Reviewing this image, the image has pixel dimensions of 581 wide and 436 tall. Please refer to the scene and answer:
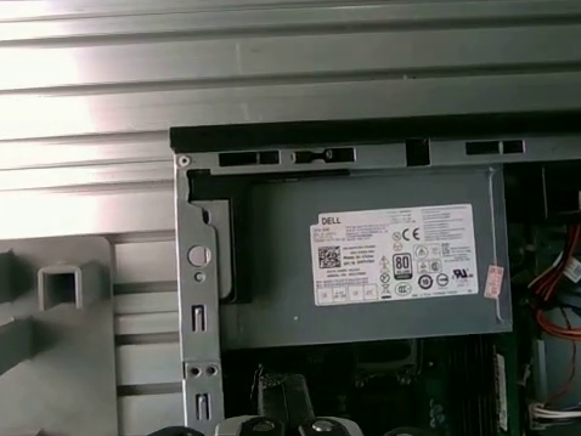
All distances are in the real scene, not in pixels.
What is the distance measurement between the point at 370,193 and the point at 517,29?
26.8 cm

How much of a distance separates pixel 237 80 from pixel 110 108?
10.4cm

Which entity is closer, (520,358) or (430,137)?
(430,137)

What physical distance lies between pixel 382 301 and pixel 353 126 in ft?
0.269

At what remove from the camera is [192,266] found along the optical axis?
0.672ft

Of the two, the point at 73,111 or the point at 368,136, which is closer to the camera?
the point at 368,136

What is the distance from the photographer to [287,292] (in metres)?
0.223

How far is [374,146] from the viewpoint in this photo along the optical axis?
218 millimetres

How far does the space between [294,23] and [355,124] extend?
0.205 m

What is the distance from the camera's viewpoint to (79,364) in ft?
1.181

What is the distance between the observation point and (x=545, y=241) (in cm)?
37.1

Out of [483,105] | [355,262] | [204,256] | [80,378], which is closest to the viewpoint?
[204,256]

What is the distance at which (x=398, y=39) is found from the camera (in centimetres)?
39.0

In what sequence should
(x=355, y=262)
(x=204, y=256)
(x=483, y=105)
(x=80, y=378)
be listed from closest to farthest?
(x=204, y=256) → (x=355, y=262) → (x=80, y=378) → (x=483, y=105)

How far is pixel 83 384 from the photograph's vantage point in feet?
1.182

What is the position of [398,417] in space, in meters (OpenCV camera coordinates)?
(0.080, 0.150, 0.371)

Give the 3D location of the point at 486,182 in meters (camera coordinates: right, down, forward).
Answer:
(0.092, -0.017, 0.233)

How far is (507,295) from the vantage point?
234 mm

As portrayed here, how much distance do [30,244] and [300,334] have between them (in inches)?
9.73

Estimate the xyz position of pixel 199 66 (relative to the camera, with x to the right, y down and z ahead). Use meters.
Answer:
(-0.072, -0.121, 0.375)

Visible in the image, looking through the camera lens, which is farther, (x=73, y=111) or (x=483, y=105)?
(x=483, y=105)

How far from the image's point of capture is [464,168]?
0.230 meters

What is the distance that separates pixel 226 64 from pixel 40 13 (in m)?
0.154
